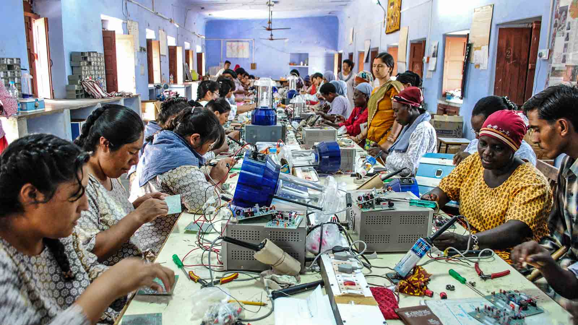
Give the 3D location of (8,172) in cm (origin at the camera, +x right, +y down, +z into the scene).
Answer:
(-68, 2, 99)

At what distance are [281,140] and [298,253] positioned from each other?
244 centimetres

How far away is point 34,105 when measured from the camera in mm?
4508

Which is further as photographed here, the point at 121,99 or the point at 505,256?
the point at 121,99

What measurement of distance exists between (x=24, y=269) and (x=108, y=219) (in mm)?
665

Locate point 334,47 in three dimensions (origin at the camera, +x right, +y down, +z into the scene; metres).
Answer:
(1.91, -4.80, 17.20)

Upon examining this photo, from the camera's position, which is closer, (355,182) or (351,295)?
(351,295)

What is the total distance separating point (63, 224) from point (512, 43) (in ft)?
17.2

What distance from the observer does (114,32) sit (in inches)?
303

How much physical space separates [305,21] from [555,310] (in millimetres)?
16919

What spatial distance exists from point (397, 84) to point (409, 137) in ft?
3.13

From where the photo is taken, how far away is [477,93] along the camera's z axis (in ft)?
17.6

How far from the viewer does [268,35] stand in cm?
1739

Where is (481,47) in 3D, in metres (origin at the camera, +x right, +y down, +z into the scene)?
(2.46, -1.47, 5.24)

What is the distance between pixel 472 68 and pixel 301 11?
1077 centimetres

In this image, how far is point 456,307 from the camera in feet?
4.44

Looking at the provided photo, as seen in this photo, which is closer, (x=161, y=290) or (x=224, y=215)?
(x=161, y=290)

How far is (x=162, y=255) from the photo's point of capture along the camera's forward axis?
1.73 meters

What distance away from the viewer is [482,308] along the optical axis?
4.42 ft

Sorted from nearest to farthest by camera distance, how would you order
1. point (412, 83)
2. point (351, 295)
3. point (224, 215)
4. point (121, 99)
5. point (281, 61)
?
point (351, 295) < point (224, 215) < point (412, 83) < point (121, 99) < point (281, 61)

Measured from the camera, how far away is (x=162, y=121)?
352cm

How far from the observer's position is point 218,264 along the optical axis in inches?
64.4

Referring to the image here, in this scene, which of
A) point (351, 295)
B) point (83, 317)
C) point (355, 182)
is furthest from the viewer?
point (355, 182)
